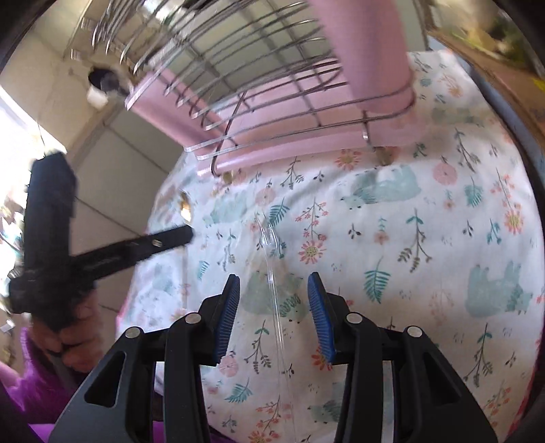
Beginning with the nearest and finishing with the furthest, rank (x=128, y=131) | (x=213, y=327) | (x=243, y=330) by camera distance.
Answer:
1. (x=213, y=327)
2. (x=243, y=330)
3. (x=128, y=131)

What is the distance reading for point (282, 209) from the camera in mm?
194

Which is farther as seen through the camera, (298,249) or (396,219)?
(298,249)

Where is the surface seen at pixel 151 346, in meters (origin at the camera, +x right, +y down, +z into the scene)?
(-0.049, 0.048, 0.062)

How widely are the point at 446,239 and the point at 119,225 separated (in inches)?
38.90

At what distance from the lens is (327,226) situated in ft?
0.54

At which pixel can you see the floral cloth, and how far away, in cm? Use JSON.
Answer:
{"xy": [425, 238], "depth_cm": 11.9}

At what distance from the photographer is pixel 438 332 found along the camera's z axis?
0.290 ft

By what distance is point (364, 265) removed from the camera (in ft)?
0.45

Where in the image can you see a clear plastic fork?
[274,282]

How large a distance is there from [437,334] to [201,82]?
1168 millimetres

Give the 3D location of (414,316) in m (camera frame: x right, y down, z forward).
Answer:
(0.090, 0.058, 0.103)

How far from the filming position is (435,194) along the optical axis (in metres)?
0.12

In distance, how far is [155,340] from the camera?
6.7 cm

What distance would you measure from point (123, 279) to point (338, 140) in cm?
94.6

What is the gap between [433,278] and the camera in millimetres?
106

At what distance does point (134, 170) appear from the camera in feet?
2.60

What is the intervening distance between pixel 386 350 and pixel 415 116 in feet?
0.53

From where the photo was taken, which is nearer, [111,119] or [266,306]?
[266,306]
